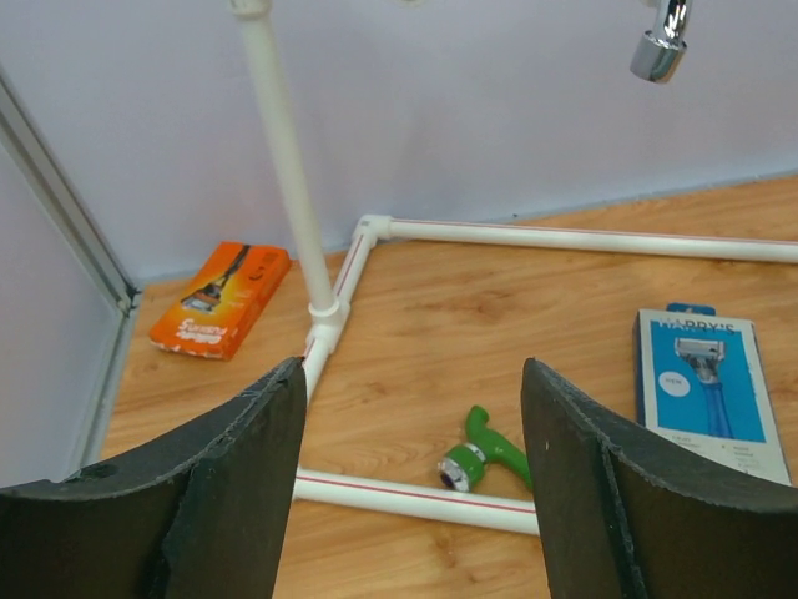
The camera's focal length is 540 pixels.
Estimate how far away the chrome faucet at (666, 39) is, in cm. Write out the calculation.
Real span ~ 2.2 cm
Edges: (643, 36), (685, 43)
Apparent span = sqrt((685 - 643)**2 + (43 - 36)**2) = 43 px
Depth = focal length * real span / apparent span = 540 * 2.2 / 43 = 27.6 cm
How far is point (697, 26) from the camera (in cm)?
64.6
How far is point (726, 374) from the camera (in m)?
0.52
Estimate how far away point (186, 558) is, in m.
0.07
